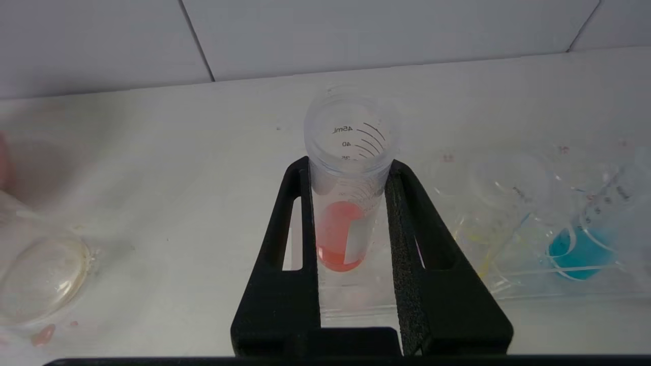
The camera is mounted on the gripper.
Prompt: For this image, determine the depth of the point at column 30, row 259.
A) 0.153 m B) 0.270 m C) 0.477 m
Response: B

Prompt: For this image, determine the depth of the point at column 156, row 295.
A) 0.056 m B) 0.119 m C) 0.252 m
Response: C

Prompt: For this image, determine the depth of the point at column 635, row 235.
A) 0.258 m B) 0.517 m
Response: A

Prompt: For this image, determine the depth of the point at column 473, row 189.
A) 0.095 m B) 0.137 m C) 0.284 m D) 0.197 m
Response: C

